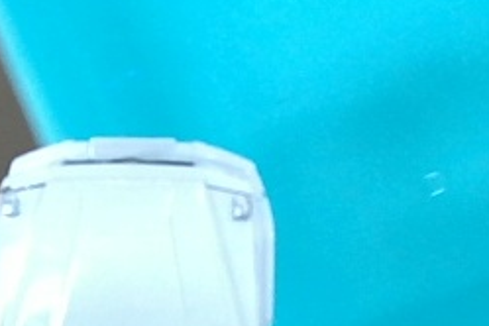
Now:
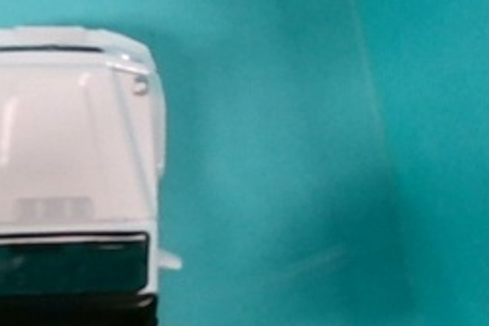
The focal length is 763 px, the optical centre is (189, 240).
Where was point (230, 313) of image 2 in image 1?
out of view
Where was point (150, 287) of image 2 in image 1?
moved
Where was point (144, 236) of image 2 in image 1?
moved
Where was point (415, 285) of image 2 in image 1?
out of view
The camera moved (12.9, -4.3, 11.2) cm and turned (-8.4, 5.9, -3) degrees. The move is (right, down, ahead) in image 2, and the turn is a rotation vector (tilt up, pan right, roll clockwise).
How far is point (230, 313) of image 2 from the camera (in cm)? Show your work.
In image 1: out of view, so can't triangulate
Depth ~ 22.4 cm
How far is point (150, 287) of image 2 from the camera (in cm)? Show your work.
In image 1: it moved, so can't triangulate
Depth ~ 15.9 cm
